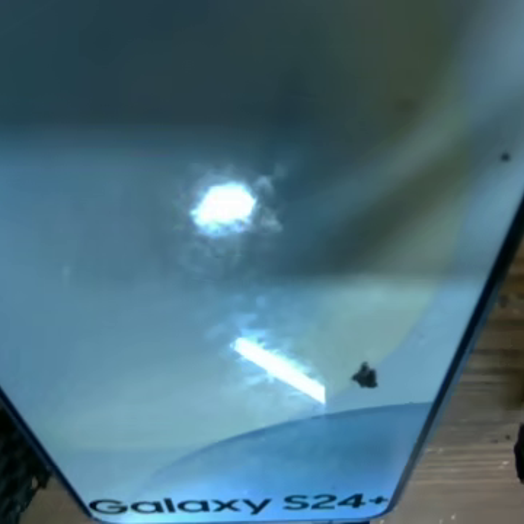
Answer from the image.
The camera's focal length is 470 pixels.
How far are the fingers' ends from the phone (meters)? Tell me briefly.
The straight-line distance between the gripper tips and the phone is 0.059 meters.
